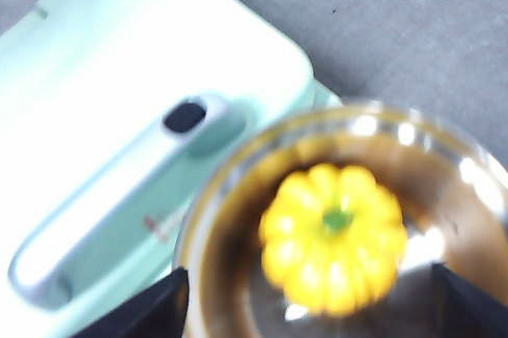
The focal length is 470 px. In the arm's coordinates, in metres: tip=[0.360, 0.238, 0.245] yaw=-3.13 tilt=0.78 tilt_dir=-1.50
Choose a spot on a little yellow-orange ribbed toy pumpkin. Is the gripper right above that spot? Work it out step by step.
Little yellow-orange ribbed toy pumpkin: pixel (331, 238)
Where the gripper would land: (320, 329)
Offset right in the picture ≈ 0.005 m
Offset up in the picture ≈ 0.039 m
Picture right, in the arm's axes = (cos(yaw), sin(yaw)) = (cos(-3.13), sin(-3.13)) = (-1.000, -0.012)
Picture up, in the arm's axes = (-sin(yaw), cos(yaw)) = (0.012, -1.000)
Move = offset right × picture right + offset up × picture up = 0.005 × (-1.000, -0.012) + 0.039 × (0.012, -1.000) = (-0.005, -0.039) m
Target = tip + move = (0.360, 0.238) + (-0.005, -0.039) = (0.355, 0.199) m
Length of the move = √((-0.005)² + (-0.039)²) = 0.039 m
Lined up (within 0.02 m)? 0.039 ≥ 0.02, so no
